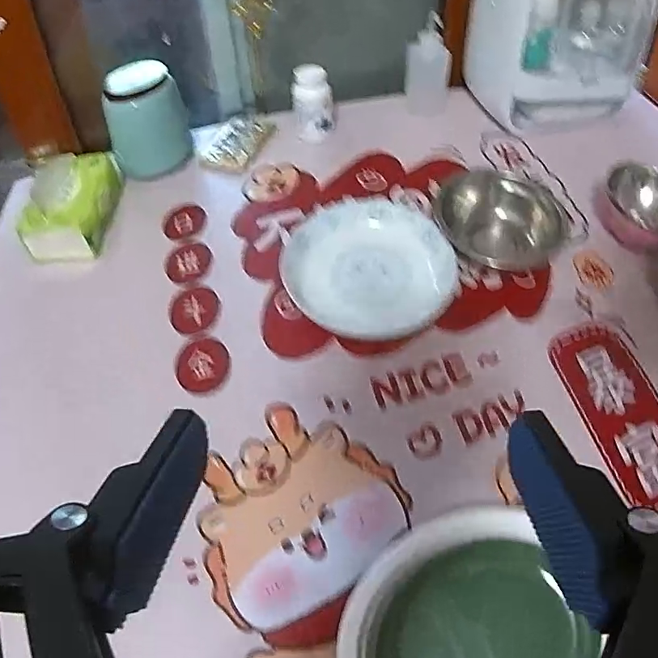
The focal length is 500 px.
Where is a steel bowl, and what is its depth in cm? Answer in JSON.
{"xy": [501, 221], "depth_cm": 56.1}
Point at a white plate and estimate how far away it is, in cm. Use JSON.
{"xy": [366, 269], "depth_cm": 52.2}
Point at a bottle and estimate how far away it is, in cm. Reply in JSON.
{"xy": [312, 97], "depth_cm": 61.6}
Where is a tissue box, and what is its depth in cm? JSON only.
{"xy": [65, 221], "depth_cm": 50.6}
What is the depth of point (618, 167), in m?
0.542
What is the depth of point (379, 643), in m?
0.301
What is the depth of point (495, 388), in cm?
44.4
